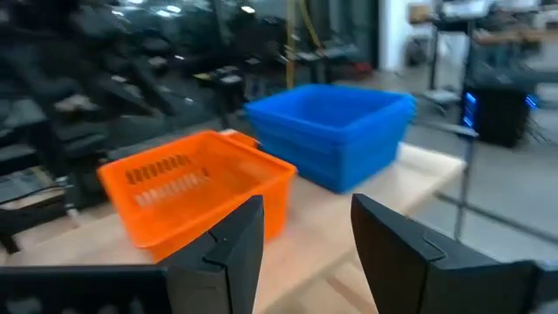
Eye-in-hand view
Q: Give the depth of point (380,292) relative to the camera. [millimeters] A rough figure will do. Spell it out.
A: eighty-two millimetres
Q: From the camera, how far is point (236,194)? [millimeters] A rough figure will do. Spell it out.
A: two hundred ninety-nine millimetres
Q: What depth would a depth sensor at the camera report for point (223,25)? [millimeters] A rough figure will do. Spell it out.
A: three thousand five hundred seventy millimetres
Q: How far off is point (275,277) from whoever took this picture? [millimeters] A rough figure will do. Spell it out.
A: one hundred ninety-seven millimetres
Q: How far does point (339,277) lie from the point of view of this shot? [millimeters] A rough figure will do. Spell it out.
A: three hundred fifty-two millimetres
Q: how far away is point (352,293) from the camera in this shot
[millimeters] A rough figure will do. Spell it out.
A: three hundred thirty-three millimetres
Q: Give an estimate of the distance between point (223,25) and point (275,277). [millimeters] A rough figure will do. Spell it out.
A: three thousand eight hundred eighty-eight millimetres
